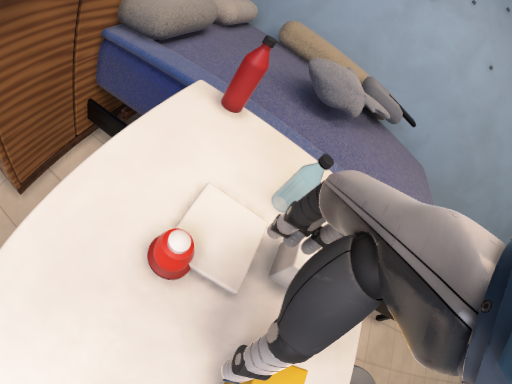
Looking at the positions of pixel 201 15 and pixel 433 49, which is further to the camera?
pixel 433 49

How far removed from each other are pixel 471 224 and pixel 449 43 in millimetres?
2095

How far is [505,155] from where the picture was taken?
1407 millimetres

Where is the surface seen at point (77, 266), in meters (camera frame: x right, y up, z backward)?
(-0.252, -0.105, -0.263)

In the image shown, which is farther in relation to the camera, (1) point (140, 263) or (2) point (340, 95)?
(2) point (340, 95)

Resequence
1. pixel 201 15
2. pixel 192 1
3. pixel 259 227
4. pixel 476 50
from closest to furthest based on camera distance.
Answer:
pixel 259 227
pixel 192 1
pixel 201 15
pixel 476 50

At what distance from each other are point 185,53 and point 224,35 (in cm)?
44.1

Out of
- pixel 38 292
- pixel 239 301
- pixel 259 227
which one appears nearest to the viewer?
pixel 38 292

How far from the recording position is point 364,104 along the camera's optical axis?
102.8 cm

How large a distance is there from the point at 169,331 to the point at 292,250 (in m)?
0.23

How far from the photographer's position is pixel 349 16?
1360 millimetres

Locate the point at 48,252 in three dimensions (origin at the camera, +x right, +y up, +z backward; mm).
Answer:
(-297, -87, -247)

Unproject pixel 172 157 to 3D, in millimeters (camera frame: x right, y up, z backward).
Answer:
(-162, 67, -444)

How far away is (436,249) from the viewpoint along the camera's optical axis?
2.51 inches

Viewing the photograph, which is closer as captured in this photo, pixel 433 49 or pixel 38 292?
pixel 38 292

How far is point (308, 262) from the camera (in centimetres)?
11.1

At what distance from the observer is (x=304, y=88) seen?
1221mm

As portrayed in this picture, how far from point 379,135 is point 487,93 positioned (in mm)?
1185

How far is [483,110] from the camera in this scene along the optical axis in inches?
51.75

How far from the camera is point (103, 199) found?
334mm

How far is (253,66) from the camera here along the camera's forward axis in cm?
49.9

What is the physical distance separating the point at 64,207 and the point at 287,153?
52.6 cm

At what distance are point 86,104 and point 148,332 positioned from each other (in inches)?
44.08
